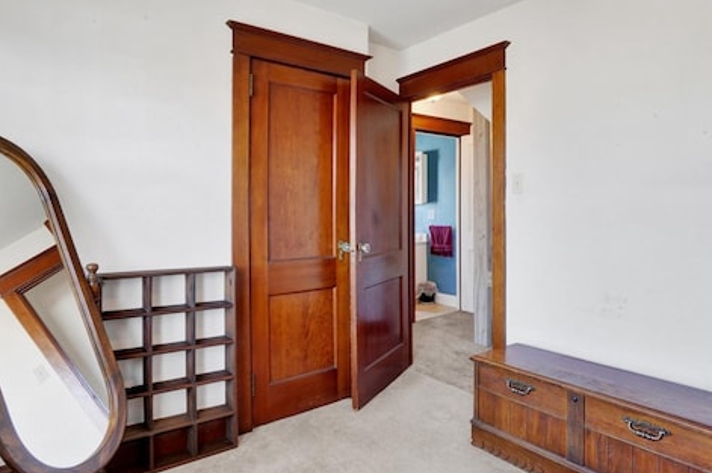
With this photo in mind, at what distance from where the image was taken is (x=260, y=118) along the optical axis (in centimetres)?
248

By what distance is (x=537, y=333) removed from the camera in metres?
2.44

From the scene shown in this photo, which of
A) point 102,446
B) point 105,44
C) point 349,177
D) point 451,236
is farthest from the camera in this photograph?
point 451,236

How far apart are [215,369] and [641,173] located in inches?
95.4

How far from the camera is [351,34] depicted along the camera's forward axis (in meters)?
2.79

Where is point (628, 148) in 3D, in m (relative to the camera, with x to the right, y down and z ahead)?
(1.37, -0.44, 2.01)

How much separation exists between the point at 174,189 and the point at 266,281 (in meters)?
0.72

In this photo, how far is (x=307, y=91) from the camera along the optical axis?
2643 millimetres

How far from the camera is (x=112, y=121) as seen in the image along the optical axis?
2.10 metres

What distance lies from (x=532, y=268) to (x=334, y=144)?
1.44 meters

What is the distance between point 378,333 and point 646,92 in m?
2.07

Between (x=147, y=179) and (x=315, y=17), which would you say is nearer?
(x=147, y=179)

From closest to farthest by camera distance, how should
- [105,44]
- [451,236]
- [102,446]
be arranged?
[102,446] → [105,44] → [451,236]

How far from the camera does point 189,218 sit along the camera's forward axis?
7.59 feet

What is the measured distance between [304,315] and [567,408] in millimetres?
1531

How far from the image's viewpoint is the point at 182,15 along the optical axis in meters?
2.24

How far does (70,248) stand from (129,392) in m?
0.74

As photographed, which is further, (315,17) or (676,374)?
(315,17)

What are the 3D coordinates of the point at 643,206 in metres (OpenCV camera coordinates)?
(1.40, -0.15, 1.97)

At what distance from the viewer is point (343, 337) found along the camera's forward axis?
283 cm

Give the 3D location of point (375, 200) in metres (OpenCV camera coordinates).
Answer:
(0.14, -0.25, 2.79)

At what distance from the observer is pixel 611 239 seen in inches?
82.3
